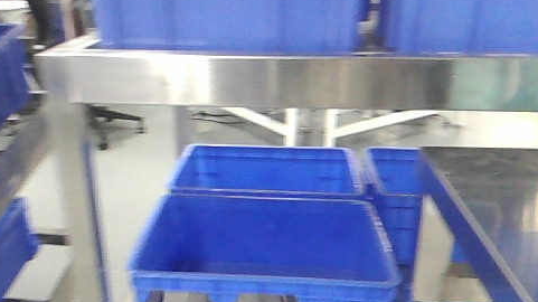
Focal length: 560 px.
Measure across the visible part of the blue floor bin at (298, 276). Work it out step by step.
Actual size: about 40.1 cm
Edge pixels: (135, 252), (396, 291)
Size in pixels = sqrt((396 - 135)^2 + (291 - 252)^2) = 264 px
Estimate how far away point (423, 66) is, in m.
0.61
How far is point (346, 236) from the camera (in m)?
1.12
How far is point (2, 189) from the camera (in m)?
1.05
